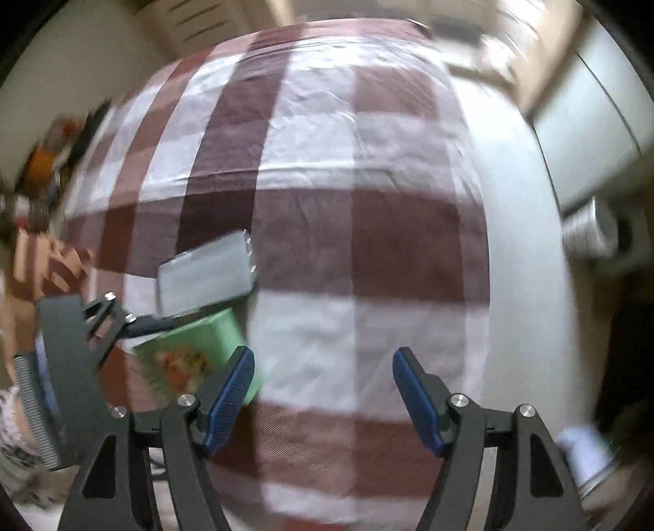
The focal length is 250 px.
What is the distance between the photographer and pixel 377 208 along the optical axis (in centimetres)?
22.5

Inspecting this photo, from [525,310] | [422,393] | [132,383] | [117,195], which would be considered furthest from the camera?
[117,195]

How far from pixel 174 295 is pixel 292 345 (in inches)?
5.75

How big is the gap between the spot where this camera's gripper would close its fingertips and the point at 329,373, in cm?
9.7

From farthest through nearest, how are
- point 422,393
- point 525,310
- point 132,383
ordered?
point 132,383 → point 525,310 → point 422,393

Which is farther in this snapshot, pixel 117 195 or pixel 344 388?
pixel 117 195

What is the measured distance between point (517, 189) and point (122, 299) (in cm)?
51.7

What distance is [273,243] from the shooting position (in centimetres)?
23.8

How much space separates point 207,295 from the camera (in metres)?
0.238

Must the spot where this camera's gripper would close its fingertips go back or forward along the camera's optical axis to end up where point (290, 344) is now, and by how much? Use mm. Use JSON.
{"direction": "forward", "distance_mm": 94}

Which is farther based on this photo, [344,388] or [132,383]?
[132,383]

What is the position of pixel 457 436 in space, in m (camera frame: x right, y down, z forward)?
(0.041, 0.047, 0.058)

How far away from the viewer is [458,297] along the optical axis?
20.4cm

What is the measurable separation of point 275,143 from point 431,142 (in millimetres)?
174

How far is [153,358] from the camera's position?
196 millimetres

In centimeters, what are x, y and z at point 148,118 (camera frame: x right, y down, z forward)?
(-33.6, -31.5, 32.0)

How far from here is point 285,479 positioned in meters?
0.206

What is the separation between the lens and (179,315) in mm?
243

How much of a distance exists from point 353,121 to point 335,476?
380 mm

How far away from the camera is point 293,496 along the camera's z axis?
20.1cm

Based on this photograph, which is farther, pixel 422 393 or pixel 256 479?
pixel 256 479

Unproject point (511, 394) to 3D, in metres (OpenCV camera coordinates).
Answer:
(0.190, 0.114, 0.181)

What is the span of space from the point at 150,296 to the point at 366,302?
0.256 meters

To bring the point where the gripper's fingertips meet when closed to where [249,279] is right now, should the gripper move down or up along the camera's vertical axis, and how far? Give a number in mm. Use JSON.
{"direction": "up", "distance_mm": 38}

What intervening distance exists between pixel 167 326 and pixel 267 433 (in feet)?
0.469

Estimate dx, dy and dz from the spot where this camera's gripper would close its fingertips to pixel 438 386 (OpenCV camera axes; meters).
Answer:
(0.044, 0.004, -0.045)

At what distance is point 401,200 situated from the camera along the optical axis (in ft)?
0.729
